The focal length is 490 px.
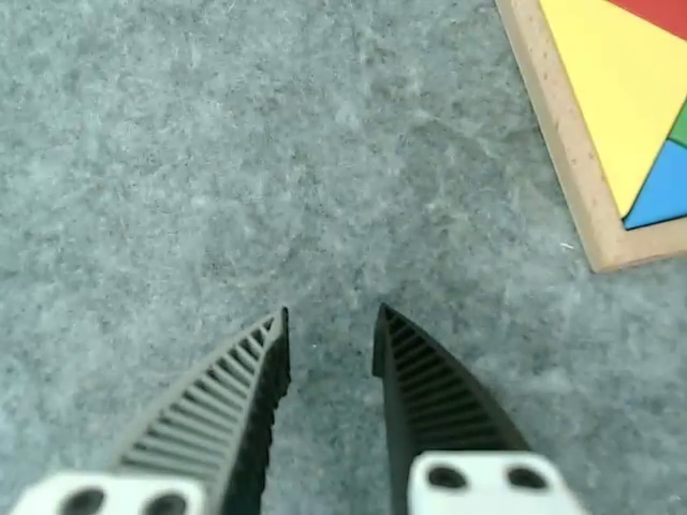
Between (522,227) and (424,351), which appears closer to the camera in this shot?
(424,351)

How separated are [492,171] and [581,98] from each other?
0.111 feet

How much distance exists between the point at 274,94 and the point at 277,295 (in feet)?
0.20

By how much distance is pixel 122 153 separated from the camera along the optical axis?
146mm

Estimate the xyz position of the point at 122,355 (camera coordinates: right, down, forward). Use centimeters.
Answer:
(-5.9, 2.9, 13.8)

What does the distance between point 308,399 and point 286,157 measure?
2.79 inches

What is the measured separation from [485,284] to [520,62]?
2.73 inches

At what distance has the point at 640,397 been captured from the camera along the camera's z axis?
13.8cm

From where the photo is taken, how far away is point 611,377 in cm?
13.9

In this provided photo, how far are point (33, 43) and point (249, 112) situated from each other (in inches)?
2.77

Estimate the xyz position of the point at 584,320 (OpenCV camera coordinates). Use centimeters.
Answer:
(7.3, 2.0, 14.1)

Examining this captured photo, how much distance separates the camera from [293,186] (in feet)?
0.48

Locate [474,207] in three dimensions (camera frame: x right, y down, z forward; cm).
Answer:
(4.3, -1.3, 14.6)

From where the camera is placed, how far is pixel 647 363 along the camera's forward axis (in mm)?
140

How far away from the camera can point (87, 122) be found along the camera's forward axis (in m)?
0.15

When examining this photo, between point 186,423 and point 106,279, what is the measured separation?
7.1cm

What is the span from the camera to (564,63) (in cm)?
14.8

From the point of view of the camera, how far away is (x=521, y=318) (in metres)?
0.14

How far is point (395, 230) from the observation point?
144 mm

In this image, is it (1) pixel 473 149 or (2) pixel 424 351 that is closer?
(2) pixel 424 351
